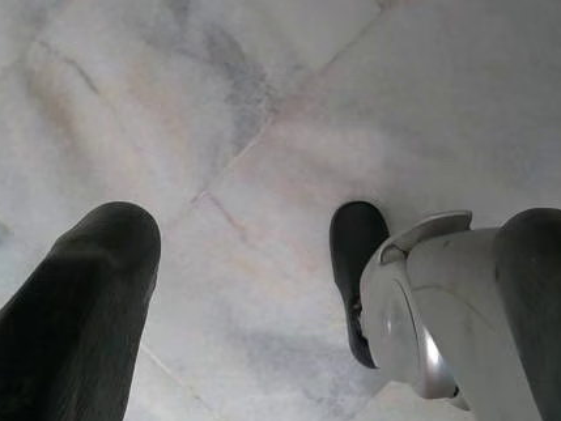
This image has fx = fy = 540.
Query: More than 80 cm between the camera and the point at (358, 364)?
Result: no
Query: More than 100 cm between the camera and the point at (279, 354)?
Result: no
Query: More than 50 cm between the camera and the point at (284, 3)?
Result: yes
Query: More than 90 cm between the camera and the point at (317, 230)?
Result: no
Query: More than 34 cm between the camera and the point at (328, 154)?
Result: yes
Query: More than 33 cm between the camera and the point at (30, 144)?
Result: yes
